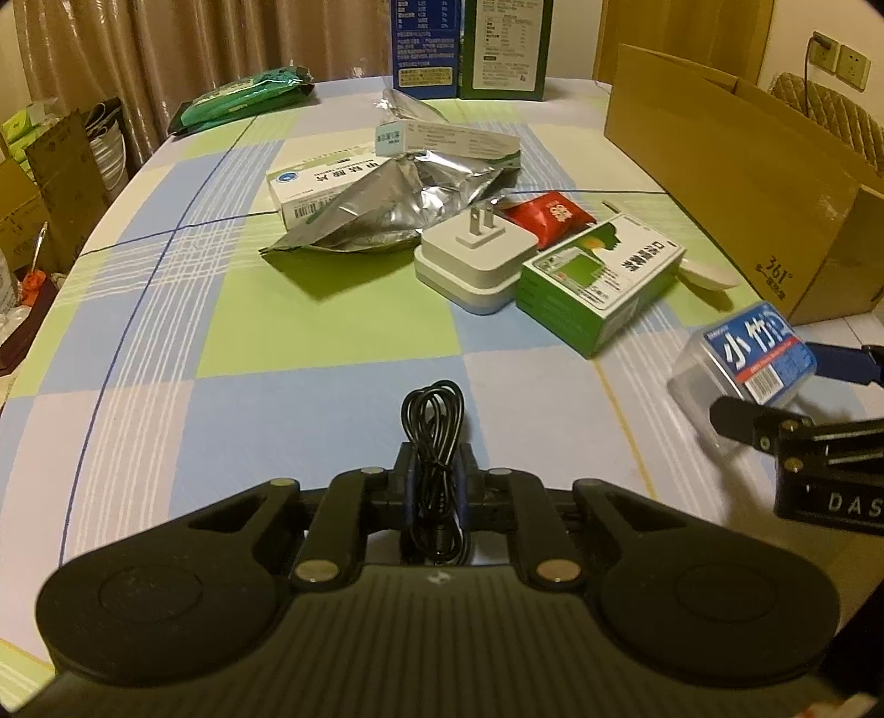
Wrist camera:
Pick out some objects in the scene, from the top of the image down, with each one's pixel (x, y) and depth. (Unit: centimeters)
blue box: [425, 33]; 41.9 cm
dark green box: [505, 45]; 43.8 cm
green plastic packet: [282, 88]; 45.7 cm
green white box: [396, 137]; 26.5 cm
green white box: [298, 191]; 28.0 cm
silver foil bag: [389, 207]; 24.7 cm
red snack packet: [550, 216]; 27.5 cm
white power adapter: [474, 258]; 22.0 cm
green white box: [584, 288]; 20.1 cm

